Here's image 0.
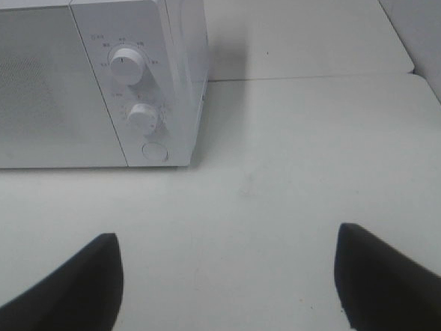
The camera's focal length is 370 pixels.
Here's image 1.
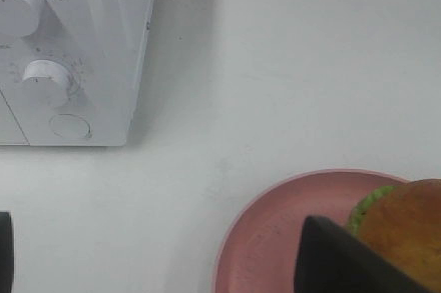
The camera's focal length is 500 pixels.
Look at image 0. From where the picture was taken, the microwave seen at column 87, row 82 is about 455 mm away.
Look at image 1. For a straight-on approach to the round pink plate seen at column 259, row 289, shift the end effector 78 mm right and 177 mm down.
